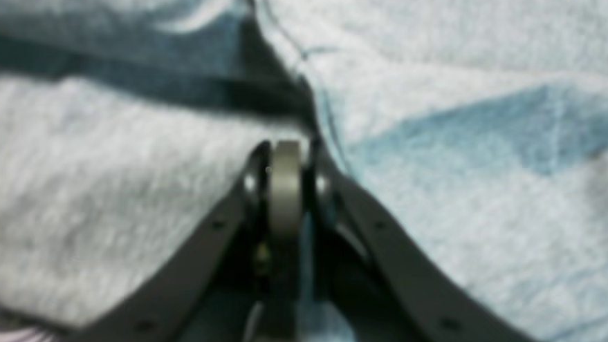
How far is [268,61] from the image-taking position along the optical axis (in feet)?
0.39

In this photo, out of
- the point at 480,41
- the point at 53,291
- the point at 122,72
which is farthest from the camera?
the point at 480,41

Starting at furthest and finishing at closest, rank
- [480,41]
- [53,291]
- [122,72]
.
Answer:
1. [480,41]
2. [122,72]
3. [53,291]

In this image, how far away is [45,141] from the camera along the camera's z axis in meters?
0.12

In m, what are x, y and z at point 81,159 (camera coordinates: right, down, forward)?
(-0.068, -0.003, 0.116)

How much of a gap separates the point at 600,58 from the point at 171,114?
0.585 ft

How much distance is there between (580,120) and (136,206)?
15.1cm

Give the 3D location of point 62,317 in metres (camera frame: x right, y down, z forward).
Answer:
(-0.065, 0.040, 0.099)

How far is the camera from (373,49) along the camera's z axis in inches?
6.01

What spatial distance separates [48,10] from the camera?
4.37 inches

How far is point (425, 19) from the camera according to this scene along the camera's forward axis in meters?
0.16

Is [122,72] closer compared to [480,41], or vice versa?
[122,72]

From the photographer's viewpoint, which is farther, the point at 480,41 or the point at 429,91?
the point at 480,41

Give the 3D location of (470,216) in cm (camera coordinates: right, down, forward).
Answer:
(5.4, 1.5, 12.3)

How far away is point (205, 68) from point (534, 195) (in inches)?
4.63

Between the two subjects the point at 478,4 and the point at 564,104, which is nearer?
the point at 564,104

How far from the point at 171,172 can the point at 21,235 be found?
4.5 centimetres

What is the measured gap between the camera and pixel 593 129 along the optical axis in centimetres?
13.5

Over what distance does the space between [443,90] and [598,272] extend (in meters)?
0.08

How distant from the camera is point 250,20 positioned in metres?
0.11

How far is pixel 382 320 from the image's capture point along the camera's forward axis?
0.07 meters

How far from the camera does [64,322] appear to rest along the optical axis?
0.326ft

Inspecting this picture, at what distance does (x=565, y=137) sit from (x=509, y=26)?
0.06 metres
